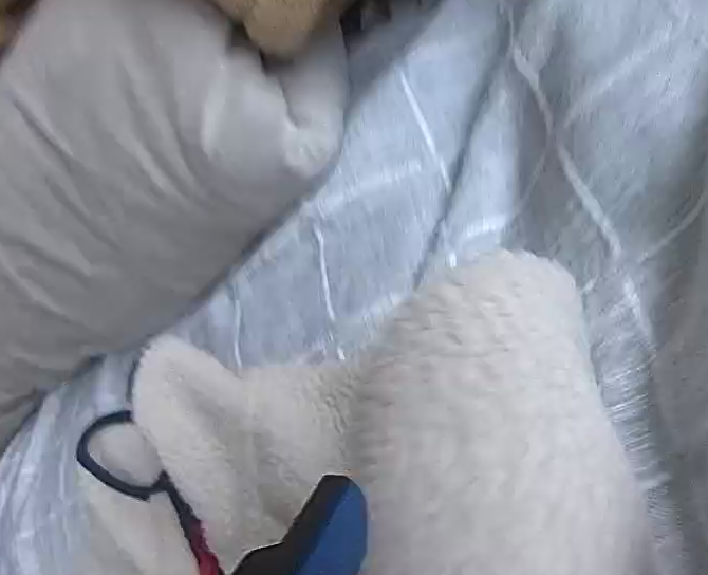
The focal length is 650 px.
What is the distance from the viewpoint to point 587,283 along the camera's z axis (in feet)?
0.64

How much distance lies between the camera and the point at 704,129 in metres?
0.17

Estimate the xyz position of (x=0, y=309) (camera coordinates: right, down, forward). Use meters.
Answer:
(-0.282, 0.013, 0.458)

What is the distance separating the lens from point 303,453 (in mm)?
240

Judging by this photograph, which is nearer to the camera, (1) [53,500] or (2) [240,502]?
(2) [240,502]

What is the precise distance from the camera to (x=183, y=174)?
31.4cm

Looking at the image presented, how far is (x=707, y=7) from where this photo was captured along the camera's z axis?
18.3 centimetres

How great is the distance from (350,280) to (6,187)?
0.861 ft

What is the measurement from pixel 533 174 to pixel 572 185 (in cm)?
2.6

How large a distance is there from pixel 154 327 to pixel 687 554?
0.36m

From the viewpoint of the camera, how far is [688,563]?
5.22 inches

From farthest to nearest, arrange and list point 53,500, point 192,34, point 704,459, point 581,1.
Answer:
point 53,500, point 192,34, point 581,1, point 704,459

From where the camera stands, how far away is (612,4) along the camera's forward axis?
0.728 ft

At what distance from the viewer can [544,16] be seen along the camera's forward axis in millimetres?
254

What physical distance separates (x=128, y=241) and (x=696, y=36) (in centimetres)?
30.4

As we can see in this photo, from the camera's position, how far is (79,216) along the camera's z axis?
0.37 m

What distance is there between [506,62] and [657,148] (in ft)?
0.36

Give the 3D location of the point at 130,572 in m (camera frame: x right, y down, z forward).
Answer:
(-0.146, 0.165, 0.356)

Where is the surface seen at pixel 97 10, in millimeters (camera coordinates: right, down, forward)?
(-152, -149, 321)

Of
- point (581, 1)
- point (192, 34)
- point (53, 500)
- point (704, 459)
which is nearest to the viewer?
point (704, 459)

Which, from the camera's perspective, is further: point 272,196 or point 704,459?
point 272,196

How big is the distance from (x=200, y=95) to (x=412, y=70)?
0.362ft
